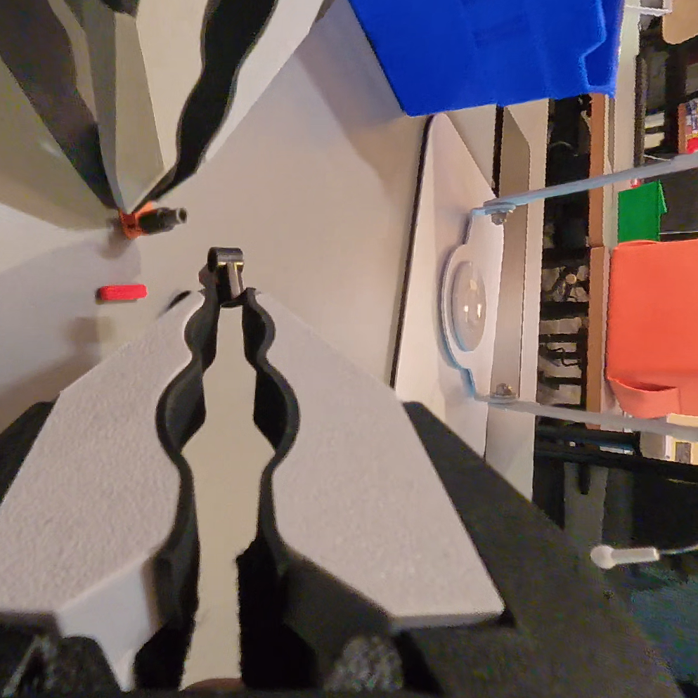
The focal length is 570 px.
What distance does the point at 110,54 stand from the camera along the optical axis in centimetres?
11.2

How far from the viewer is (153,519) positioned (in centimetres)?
7.0

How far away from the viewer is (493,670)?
0.063 meters

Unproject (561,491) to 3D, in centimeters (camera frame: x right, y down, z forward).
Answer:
(46.6, 33.8, 147.8)

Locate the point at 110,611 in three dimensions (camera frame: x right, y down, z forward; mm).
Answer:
(-28, 31, 61)

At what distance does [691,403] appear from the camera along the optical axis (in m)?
1.705

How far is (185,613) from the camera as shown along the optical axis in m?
0.188

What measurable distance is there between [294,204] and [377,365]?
10.8cm

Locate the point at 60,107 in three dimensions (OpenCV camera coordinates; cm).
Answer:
(-8.3, -6.9, 14.6)

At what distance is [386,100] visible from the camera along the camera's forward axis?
331 mm

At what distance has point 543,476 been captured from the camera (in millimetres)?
1494

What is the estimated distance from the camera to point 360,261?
304 millimetres

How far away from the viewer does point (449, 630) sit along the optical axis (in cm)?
6.6
